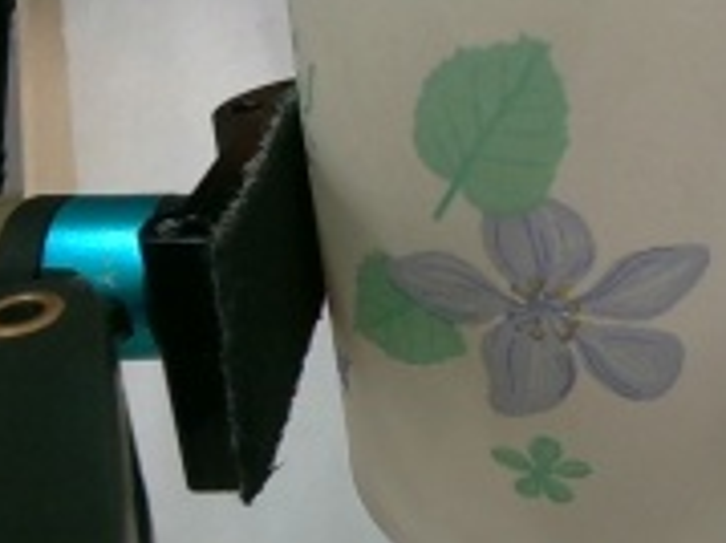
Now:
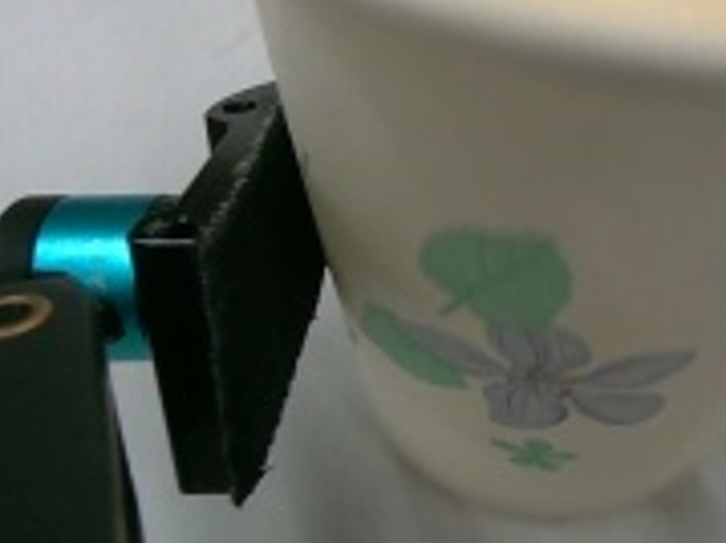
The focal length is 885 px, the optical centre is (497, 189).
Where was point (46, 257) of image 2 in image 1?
on the gripper
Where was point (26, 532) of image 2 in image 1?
on the gripper
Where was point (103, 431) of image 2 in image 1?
on the gripper
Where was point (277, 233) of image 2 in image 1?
on the gripper
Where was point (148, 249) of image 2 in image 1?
on the gripper
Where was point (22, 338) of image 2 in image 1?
on the gripper
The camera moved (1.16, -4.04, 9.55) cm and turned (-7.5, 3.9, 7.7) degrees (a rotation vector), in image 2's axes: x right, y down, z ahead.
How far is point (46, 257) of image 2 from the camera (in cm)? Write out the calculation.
In image 1: it moves with the camera, so can't triangulate
Estimated depth ~ 7.5 cm
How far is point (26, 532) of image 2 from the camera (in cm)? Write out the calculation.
In image 1: it moves with the camera, so can't triangulate
Estimated depth ~ 5.0 cm
